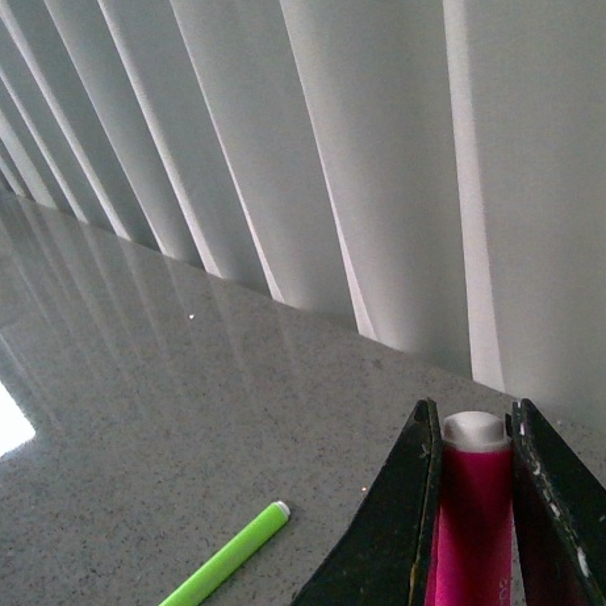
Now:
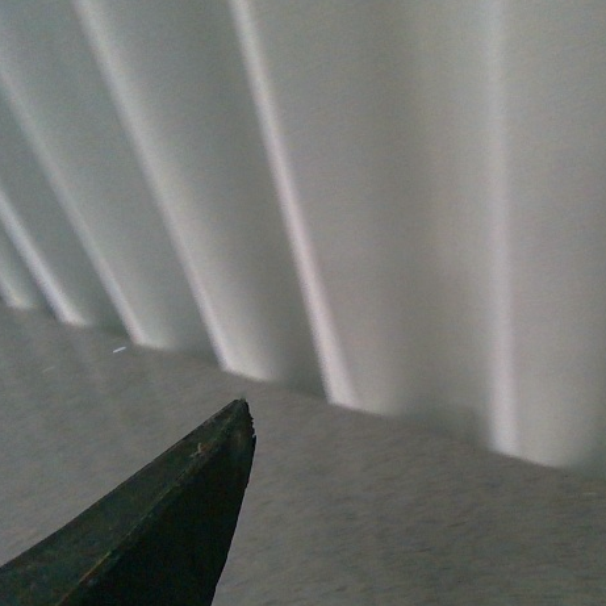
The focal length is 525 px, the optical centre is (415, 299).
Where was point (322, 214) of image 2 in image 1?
[501, 163]
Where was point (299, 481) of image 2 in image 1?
hidden
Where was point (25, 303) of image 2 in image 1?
[173, 252]
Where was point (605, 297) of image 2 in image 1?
out of view
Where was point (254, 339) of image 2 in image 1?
[395, 305]
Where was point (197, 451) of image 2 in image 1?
on the gripper
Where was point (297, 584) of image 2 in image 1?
hidden
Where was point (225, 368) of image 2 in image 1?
[359, 333]
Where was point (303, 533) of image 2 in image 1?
hidden
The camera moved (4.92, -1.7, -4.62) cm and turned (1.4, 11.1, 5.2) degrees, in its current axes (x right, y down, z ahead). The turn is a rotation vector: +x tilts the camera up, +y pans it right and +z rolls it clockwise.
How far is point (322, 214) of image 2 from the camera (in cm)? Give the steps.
Match in image 1: (501, 163)
Lens distortion: small
Without the rotation = (501, 163) rotated by (-1.4, -11.1, -5.2) degrees = (387, 175)
Parallax in x = 387 - 322 = 65 px
Pixels from centre = 387 - 415 = -28 px
Depth = (focal length * move right - pixels from centre * move ahead) / parallax = (525 * 4.92 - (-28) * (-4.62)) / 65 = (2583 - 129.36) / 65 = 2453.64 / 65 = 37.7 cm
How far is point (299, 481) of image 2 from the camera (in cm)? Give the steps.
Match in image 1: hidden, so can't triangulate
Depth ≈ 42.9 cm
